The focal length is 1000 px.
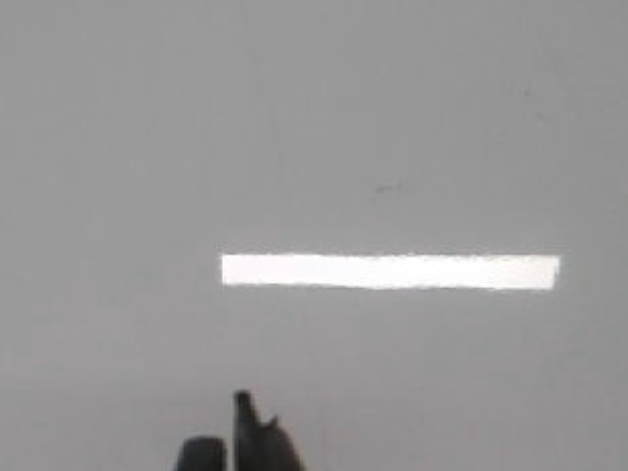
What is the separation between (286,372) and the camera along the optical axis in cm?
31.2

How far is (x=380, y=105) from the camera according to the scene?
323 millimetres

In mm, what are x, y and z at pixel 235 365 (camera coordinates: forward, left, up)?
(313, 25, -41)

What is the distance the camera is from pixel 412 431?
309 mm

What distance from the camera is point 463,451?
1.010ft

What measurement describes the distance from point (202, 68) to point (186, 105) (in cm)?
1.3

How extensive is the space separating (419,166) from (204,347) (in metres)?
0.089

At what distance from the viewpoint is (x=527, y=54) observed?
326mm

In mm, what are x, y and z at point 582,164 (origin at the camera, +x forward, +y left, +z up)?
(318, -83, 22)

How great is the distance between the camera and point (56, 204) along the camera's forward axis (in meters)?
0.320

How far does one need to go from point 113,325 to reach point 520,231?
0.430ft

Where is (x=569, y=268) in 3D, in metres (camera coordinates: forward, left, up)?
(0.311, -0.077, -0.010)

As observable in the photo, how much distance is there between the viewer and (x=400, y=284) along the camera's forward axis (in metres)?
0.313

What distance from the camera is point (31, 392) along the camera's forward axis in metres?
0.314

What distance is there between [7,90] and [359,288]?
0.133 meters

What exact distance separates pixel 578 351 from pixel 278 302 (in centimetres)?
9.1

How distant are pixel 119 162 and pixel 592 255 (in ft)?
0.495

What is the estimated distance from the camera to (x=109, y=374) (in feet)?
1.031
